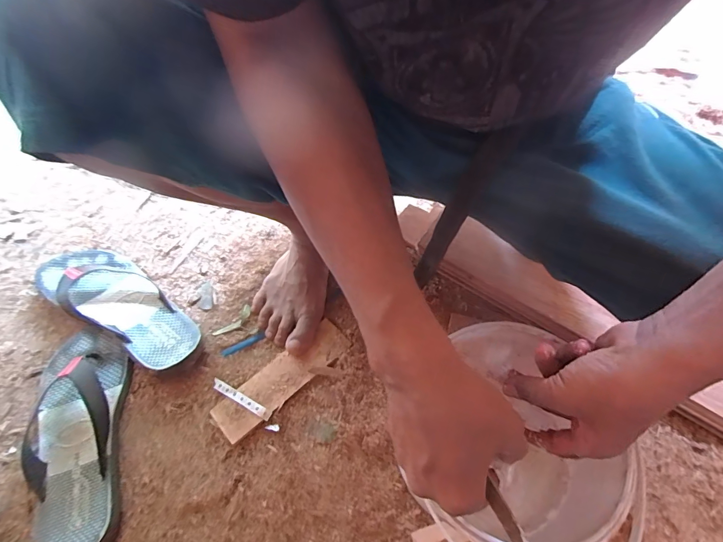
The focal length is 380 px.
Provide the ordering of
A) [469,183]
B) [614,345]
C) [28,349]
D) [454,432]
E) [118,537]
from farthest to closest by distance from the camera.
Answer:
[28,349]
[118,537]
[469,183]
[614,345]
[454,432]

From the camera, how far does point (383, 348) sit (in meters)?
0.234

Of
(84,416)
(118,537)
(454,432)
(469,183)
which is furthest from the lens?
(84,416)

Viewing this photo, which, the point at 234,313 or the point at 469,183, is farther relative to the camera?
the point at 234,313

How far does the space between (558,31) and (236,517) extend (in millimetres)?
529

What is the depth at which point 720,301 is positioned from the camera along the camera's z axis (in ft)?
0.759

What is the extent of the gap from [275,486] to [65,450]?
24.7 cm

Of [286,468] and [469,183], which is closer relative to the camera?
[469,183]

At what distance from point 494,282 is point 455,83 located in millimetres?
355

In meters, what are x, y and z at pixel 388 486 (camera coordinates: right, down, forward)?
(0.031, 0.253, 0.448)

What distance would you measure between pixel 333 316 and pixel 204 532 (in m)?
0.294

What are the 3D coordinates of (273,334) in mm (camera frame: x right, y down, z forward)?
(-124, 89, 539)

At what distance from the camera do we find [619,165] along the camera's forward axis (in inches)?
12.92

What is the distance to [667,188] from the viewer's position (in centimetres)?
30.7

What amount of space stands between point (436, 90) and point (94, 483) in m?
0.530

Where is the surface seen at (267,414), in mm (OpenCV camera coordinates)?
(-118, 180, 481)

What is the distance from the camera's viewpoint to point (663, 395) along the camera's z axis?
24.8 cm

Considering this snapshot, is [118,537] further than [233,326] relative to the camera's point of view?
No

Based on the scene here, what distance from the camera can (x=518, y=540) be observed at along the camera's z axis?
245 millimetres

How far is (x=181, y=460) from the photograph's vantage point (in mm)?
454

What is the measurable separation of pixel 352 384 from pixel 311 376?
56mm

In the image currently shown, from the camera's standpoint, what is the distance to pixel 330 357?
525 mm

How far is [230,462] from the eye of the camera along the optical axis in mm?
457
